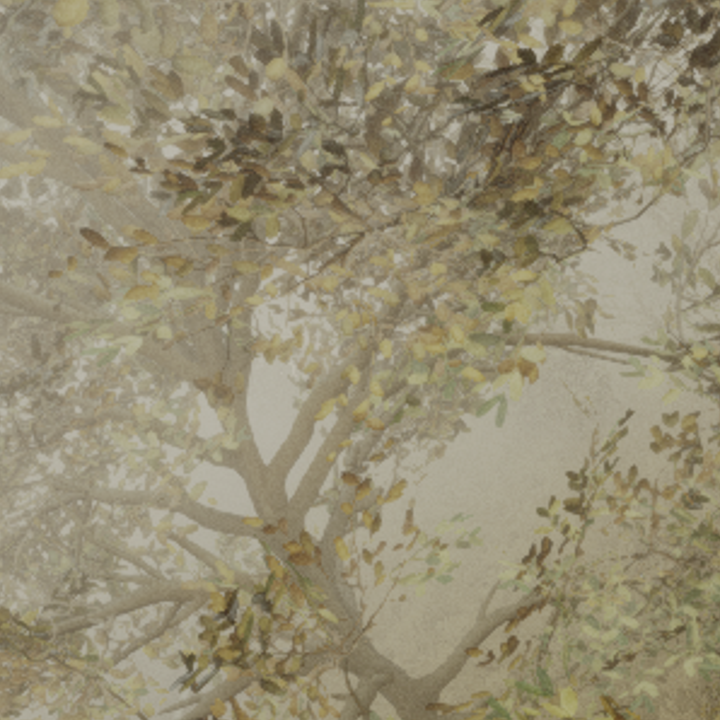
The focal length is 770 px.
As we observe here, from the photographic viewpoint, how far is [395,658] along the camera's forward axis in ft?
44.5

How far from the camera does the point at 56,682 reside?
5.21 m

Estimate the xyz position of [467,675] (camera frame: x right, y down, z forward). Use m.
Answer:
(1.64, 4.81, 11.05)

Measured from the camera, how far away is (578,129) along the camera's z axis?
3565mm

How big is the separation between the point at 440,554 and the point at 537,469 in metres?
14.8

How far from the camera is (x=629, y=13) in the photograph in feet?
12.7

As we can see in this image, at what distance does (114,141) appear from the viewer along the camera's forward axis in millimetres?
5395

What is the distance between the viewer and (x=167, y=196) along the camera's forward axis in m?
4.81

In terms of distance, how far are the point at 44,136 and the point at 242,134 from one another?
406 cm

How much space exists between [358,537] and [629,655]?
1582 centimetres

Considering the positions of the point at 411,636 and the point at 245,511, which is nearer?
the point at 411,636

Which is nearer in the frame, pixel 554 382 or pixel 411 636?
pixel 411 636

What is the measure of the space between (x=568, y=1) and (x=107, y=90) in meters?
3.21

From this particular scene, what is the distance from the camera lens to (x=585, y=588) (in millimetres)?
5607

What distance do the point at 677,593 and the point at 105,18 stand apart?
6052 millimetres

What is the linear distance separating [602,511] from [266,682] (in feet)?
9.81

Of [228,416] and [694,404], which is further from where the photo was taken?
[694,404]

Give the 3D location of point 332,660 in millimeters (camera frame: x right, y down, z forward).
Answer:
(-154, 1791, 4387)

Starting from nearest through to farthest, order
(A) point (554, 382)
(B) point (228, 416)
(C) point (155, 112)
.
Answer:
(C) point (155, 112), (B) point (228, 416), (A) point (554, 382)

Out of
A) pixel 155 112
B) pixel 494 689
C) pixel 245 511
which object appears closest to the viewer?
pixel 155 112

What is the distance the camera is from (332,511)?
821 cm

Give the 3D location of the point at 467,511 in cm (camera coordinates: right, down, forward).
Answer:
(262, 370, 1797)

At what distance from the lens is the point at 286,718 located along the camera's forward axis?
313 inches
